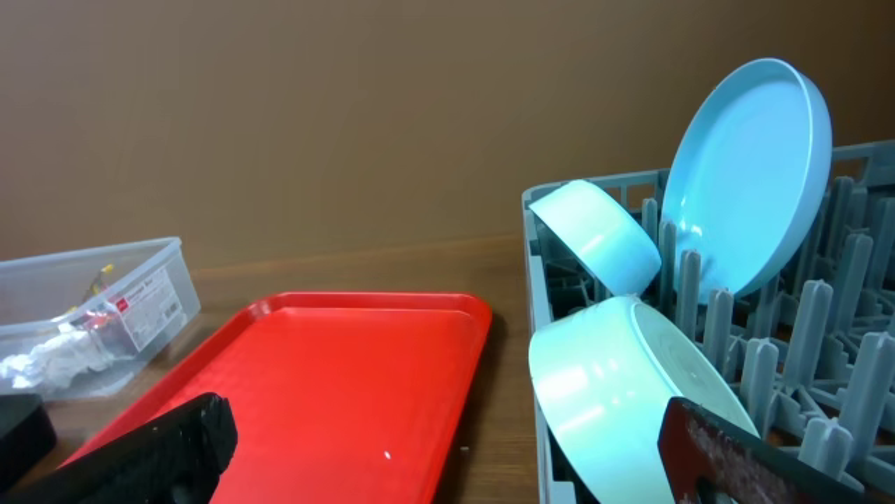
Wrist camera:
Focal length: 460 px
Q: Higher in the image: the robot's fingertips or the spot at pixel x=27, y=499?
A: The robot's fingertips
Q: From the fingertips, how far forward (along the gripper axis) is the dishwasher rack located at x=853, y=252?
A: 0.202 m
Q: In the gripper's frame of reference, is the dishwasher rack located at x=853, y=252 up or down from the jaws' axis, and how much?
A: Down 0.054 m
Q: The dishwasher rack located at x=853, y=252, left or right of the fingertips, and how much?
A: Right 0.272 m
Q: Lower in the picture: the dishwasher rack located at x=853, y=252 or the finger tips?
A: The finger tips
